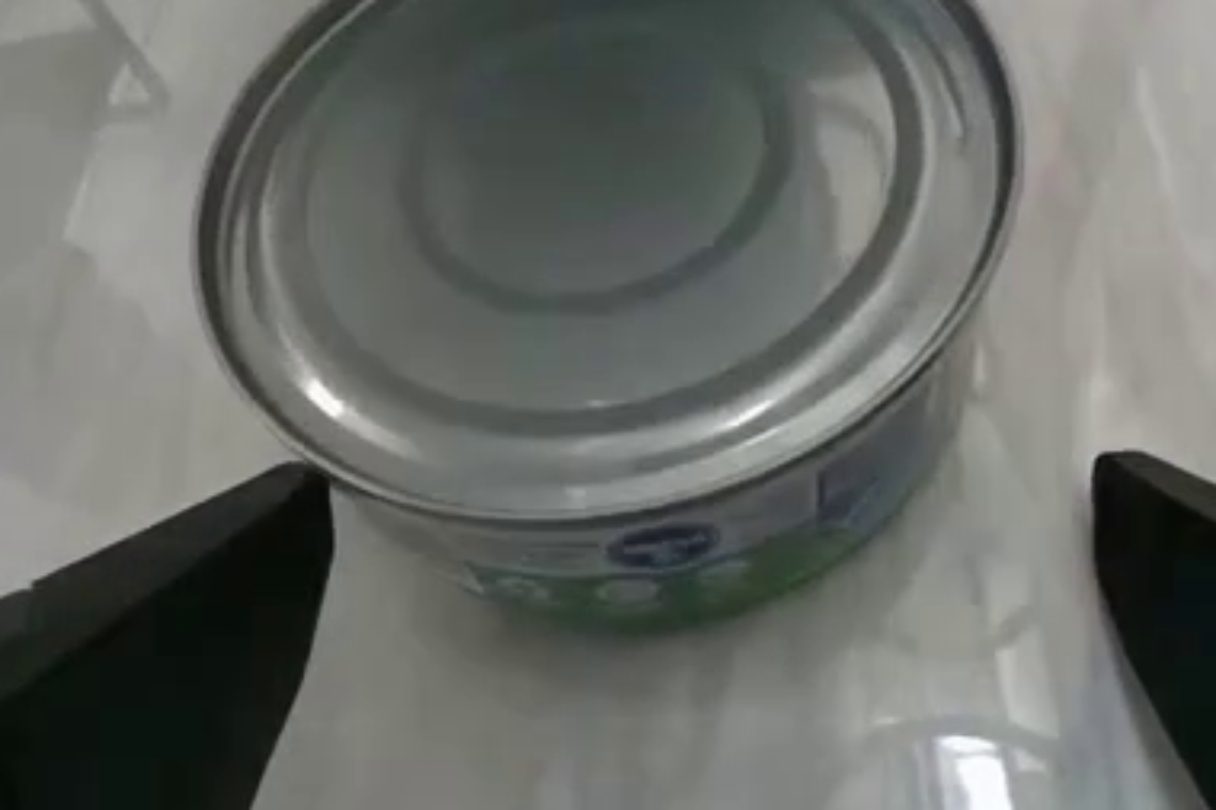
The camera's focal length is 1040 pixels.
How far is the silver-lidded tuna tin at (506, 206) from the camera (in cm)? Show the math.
Actual size ≈ 6.8 cm
Edges: (225, 128), (959, 332)
Size in pixels = √((959 − 225)² + (332 − 128)²) = 762 px
Depth = focal length × actual size / size in pixels = 1040 × 6.8 / 762 = 9.3 cm
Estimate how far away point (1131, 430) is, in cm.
10.8
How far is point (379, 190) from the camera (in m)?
0.095
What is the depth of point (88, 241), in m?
0.148
